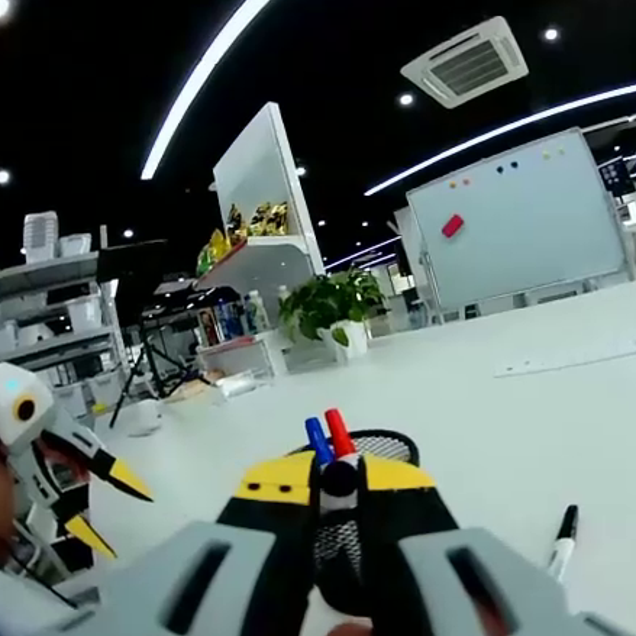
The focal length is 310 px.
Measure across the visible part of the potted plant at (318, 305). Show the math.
Physical size ≈ 27.1 cm
Opposite edges: (288, 296), (364, 320)
Size in pixels = sqrt((364 - 288)^2 + (320 - 296)^2) = 80 px
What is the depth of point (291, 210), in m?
1.343
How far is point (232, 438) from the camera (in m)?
0.513
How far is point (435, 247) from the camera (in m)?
1.340
